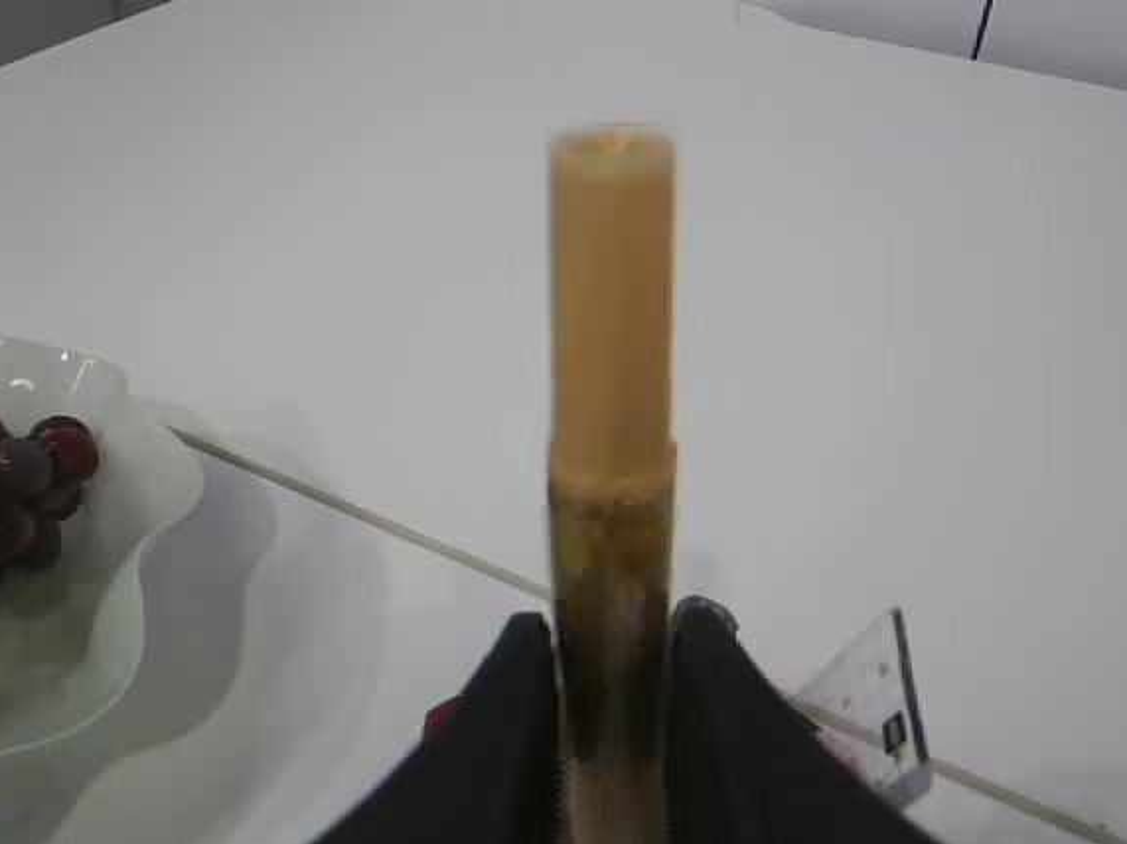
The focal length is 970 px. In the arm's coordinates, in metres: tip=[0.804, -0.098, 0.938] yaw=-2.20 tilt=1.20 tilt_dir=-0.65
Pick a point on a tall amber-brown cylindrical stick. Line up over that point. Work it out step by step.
Tall amber-brown cylindrical stick: pixel (612, 296)
Going straight down, the gripper lands at: (608, 638)
Offset right in the image ≈ -0.002 m
Offset up in the image ≈ 0.008 m
Image right, in the arm's axes = (cos(yaw), sin(yaw)) = (cos(-2.20), sin(-2.20)) = (-0.589, -0.808)
Image up, in the arm's axes = (-sin(yaw), cos(yaw)) = (0.808, -0.589)
Move = offset right × image right + offset up × image up = -0.002 × (-0.589, -0.808) + 0.008 × (0.808, -0.589) = (0.008, -0.003) m
New position = tip + move = (0.804, -0.098) + (0.008, -0.003) = (0.812, -0.101) m
Distance to move = √(0.008² + (-0.003)²) = 0.009 m
Lined up to begin with (within 0.02 m)? 0.009 < 0.02, so yes
